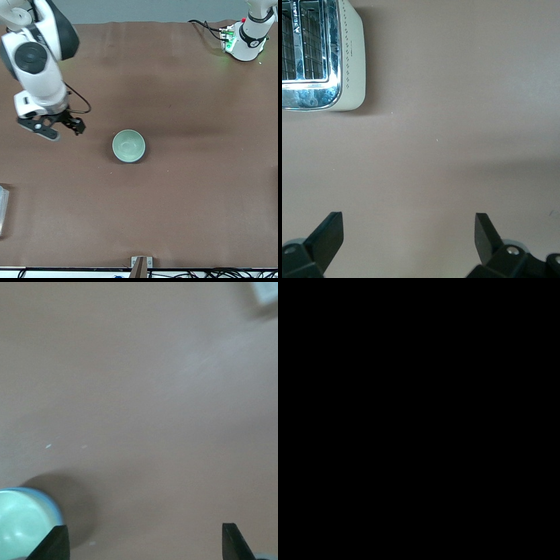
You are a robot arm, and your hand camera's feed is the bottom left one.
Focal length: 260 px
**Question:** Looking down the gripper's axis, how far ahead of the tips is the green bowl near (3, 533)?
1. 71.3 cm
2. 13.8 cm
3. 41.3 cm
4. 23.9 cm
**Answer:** 4.

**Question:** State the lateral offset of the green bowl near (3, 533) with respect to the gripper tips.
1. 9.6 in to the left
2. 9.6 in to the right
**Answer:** 1.

